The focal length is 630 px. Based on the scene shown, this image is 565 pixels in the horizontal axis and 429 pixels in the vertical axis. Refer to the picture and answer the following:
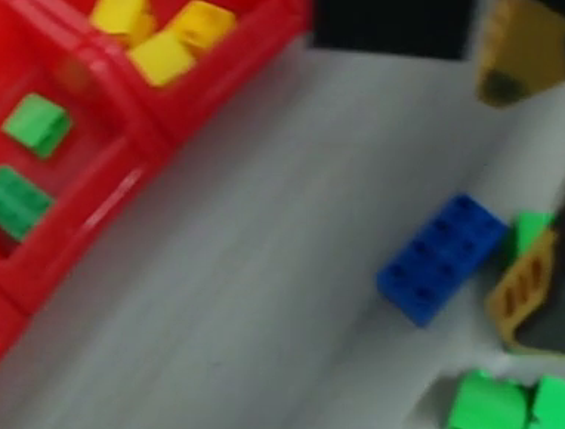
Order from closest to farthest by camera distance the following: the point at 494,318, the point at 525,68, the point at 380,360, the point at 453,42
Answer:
the point at 453,42
the point at 494,318
the point at 525,68
the point at 380,360

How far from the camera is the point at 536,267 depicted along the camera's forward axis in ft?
0.525

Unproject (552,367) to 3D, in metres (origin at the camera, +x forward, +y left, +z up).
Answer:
(0.275, -0.129, -0.076)

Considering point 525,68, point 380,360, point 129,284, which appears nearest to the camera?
point 525,68

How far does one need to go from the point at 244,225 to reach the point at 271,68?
109 mm

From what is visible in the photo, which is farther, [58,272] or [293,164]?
[293,164]

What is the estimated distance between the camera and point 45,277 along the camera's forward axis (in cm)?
30.2

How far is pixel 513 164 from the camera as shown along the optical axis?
32.8 cm

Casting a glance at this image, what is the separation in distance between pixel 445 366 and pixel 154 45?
0.807 ft

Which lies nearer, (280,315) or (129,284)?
(280,315)

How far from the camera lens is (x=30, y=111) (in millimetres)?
377

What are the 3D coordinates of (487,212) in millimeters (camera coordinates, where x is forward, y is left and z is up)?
(296, -101, 1)

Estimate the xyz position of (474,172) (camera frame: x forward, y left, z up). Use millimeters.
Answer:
(329, -105, 23)

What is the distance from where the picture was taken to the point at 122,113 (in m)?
0.320

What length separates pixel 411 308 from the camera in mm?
281

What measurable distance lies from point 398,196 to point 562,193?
9.1 centimetres

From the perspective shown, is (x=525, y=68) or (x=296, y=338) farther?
(x=296, y=338)

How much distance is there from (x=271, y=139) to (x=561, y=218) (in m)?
0.232

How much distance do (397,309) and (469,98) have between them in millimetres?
138

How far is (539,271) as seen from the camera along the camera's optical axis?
0.156 meters

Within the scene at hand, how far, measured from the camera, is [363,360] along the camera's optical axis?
0.293m

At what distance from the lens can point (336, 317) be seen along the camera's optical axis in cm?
30.5

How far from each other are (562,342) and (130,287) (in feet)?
0.772
